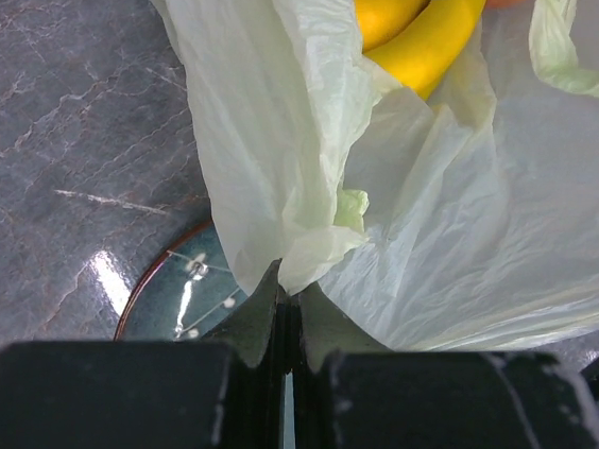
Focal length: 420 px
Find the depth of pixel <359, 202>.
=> 5.8in.
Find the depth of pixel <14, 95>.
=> 9.3in.
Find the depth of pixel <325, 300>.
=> 4.2in.
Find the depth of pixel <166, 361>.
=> 1.3in.
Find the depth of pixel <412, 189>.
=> 9.5in.
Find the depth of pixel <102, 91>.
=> 9.8in.
